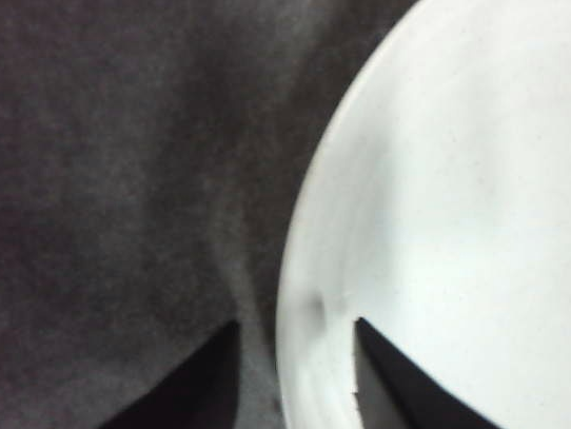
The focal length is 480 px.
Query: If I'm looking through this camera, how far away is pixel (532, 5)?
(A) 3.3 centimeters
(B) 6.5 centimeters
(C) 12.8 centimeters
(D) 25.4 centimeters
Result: C
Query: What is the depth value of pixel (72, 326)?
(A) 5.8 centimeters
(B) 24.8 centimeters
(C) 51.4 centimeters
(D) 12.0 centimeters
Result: D
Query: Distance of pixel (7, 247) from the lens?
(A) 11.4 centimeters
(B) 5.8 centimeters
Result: A
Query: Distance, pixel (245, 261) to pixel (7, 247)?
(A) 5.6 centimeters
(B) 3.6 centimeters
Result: A
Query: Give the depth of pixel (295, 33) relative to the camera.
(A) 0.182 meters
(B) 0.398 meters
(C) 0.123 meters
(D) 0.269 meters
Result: C
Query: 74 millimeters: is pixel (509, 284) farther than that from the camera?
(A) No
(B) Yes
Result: B
